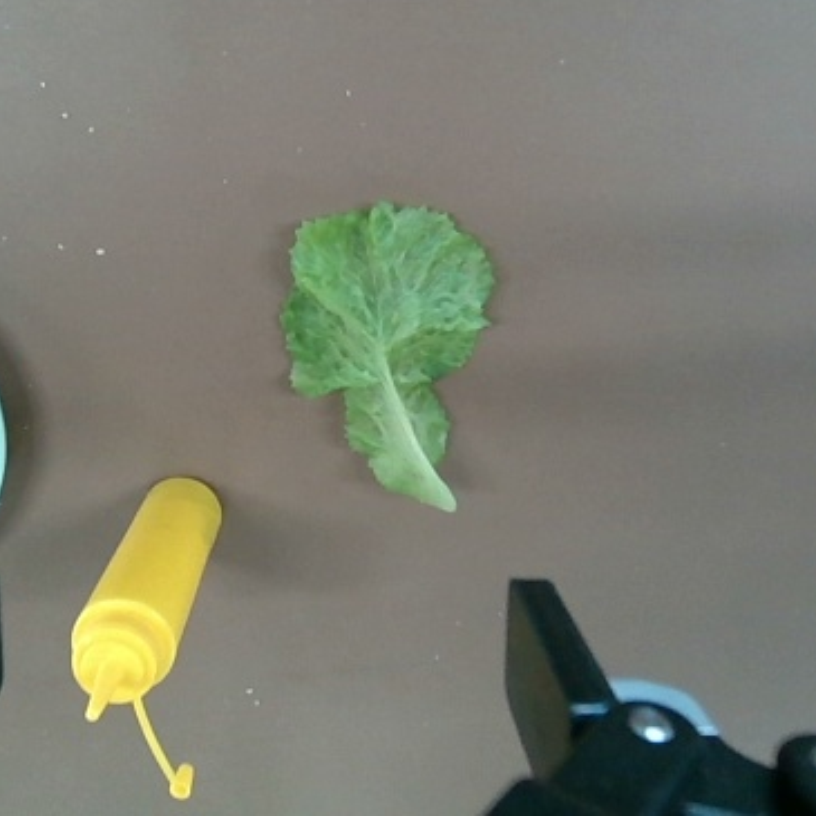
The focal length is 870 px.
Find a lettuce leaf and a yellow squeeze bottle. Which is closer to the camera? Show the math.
Lettuce leaf: at (390, 296), depth ≈ 46.5 cm
Yellow squeeze bottle: at (126, 631), depth ≈ 37.0 cm
Comparison: 37.0 < 46.5
Answer: yellow squeeze bottle
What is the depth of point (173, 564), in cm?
42.3
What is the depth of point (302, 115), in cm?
46.3
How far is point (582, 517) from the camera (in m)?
0.506
